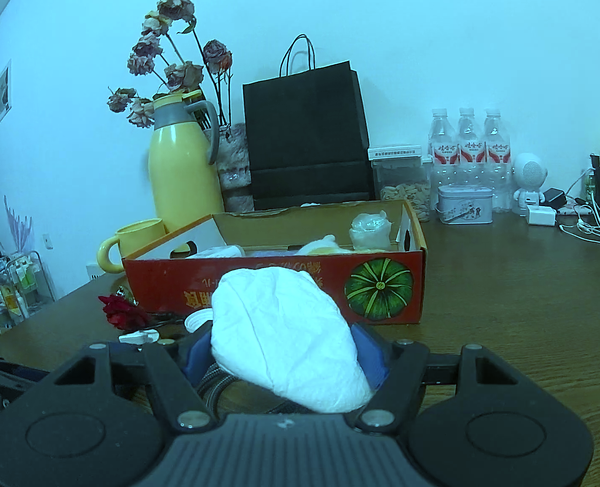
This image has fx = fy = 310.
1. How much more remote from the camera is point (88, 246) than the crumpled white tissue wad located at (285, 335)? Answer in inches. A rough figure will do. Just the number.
40
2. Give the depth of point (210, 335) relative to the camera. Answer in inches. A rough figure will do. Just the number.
5
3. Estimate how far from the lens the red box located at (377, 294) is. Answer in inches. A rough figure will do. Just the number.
10
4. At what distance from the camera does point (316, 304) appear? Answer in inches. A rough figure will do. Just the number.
5
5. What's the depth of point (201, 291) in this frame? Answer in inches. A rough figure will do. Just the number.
12
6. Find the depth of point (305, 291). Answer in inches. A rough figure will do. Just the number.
6
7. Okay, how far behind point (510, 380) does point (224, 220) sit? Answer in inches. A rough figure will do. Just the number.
18
